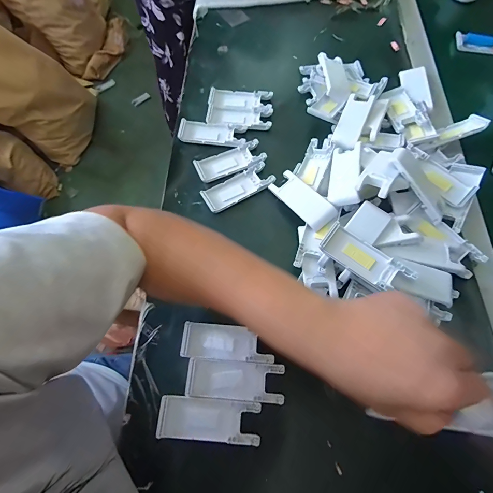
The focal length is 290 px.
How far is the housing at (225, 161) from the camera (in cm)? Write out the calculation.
Edge pixels: (198, 176), (264, 153)
Physical size ≈ 10.7 cm
Size in pixels = √((264 − 198)² + (176 − 153)²) = 70 px
Depth = focal length × physical size / size in pixels = 290 × 10.7 / 70 = 44.3 cm
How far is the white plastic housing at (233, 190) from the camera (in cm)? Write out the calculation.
Edge pixels: (209, 208), (274, 175)
Physical size ≈ 10.7 cm
Size in pixels = √((274 − 209)² + (208 − 175)²) = 73 px
Depth = focal length × physical size / size in pixels = 290 × 10.7 / 73 = 42.5 cm
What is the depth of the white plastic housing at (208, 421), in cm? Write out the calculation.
Edge pixels: (156, 429), (260, 437)
Physical size ≈ 10.9 cm
Size in pixels = √((260 − 156)² + (437 − 429)²) = 104 px
Depth = focal length × physical size / size in pixels = 290 × 10.9 / 104 = 30.4 cm
